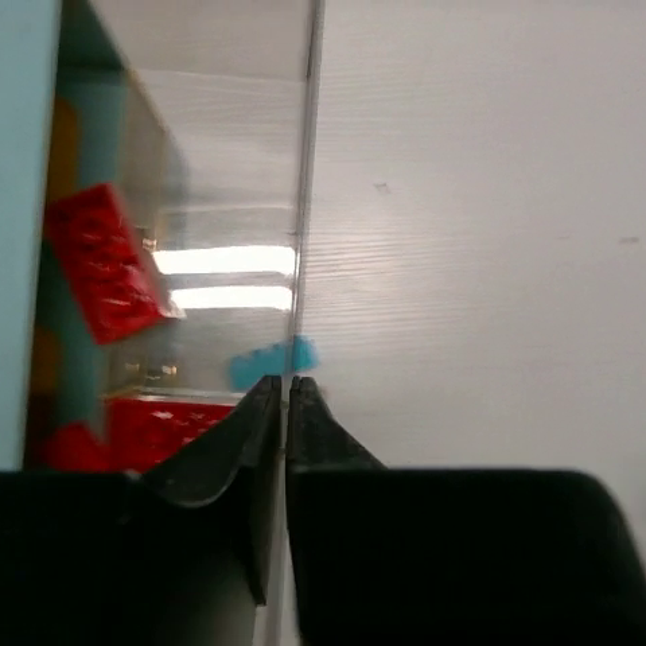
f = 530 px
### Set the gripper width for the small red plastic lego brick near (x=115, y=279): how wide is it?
1.4 inches

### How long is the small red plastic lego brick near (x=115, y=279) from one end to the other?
2.7 inches

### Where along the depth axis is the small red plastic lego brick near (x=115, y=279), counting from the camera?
9.4 inches

